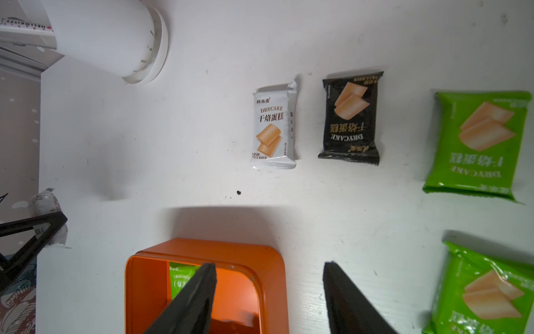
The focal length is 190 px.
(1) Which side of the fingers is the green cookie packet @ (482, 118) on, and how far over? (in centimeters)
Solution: 15.8 cm to the right
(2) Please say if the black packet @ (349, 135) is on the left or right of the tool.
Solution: right
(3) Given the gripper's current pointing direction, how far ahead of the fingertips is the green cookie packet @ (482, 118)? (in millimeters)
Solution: approx. 76 mm
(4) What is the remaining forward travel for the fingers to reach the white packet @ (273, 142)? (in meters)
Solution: approx. 0.130 m
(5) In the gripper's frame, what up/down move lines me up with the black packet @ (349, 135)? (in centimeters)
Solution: 3.4 cm up
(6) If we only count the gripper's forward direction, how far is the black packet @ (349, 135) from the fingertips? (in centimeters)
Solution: approx. 10.5 cm
